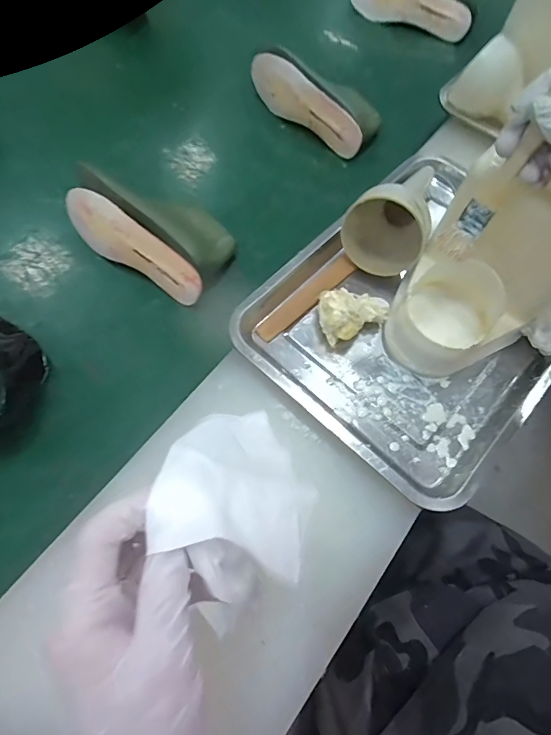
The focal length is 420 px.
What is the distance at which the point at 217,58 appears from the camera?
2.402ft

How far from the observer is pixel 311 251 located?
0.47 metres

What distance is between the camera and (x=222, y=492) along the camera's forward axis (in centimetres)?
19.8

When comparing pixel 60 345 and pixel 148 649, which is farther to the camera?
pixel 60 345

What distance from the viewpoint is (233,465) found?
223mm

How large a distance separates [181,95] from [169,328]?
447 millimetres

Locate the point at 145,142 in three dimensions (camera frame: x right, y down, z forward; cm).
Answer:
(-20.7, -35.8, 66.1)

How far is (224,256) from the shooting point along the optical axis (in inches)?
20.65

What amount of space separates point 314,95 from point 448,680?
699 millimetres

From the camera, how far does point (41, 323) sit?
0.49 meters

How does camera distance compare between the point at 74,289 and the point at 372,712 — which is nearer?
the point at 372,712

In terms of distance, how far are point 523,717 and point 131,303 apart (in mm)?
502

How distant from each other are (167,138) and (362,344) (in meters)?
0.48

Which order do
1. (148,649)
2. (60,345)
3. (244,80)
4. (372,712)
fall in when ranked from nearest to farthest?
(148,649) → (372,712) → (60,345) → (244,80)

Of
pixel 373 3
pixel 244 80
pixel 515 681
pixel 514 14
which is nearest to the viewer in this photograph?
pixel 515 681

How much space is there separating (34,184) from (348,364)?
1.766 ft

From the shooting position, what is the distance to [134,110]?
69.0 cm

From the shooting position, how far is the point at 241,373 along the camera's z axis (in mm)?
437

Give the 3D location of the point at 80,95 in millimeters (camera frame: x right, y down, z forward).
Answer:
(-329, -457, 701)

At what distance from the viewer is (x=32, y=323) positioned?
0.49m

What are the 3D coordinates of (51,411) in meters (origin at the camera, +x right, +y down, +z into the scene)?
(-0.245, 0.048, 0.456)

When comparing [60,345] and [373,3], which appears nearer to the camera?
[60,345]

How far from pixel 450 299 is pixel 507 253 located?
67mm
